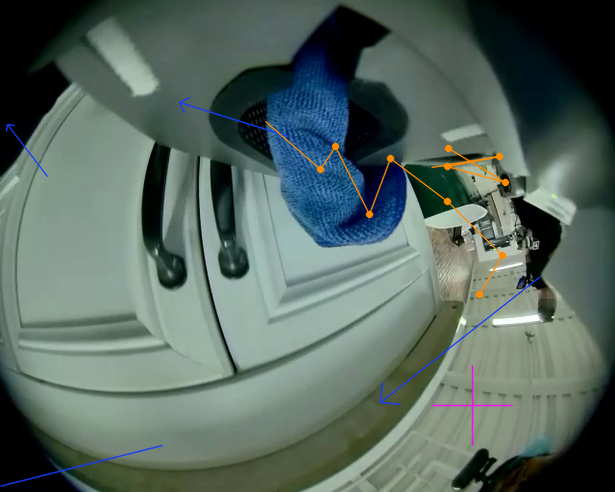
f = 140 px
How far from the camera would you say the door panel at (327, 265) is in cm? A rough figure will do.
12

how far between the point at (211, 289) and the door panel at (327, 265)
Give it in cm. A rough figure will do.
9

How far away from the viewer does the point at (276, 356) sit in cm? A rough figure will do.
9

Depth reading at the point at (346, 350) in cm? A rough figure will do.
11

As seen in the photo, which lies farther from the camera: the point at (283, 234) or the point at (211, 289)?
point at (283, 234)

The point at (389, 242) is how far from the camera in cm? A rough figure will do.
17

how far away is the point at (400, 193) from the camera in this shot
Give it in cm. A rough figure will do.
7

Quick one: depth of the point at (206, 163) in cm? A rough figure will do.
9

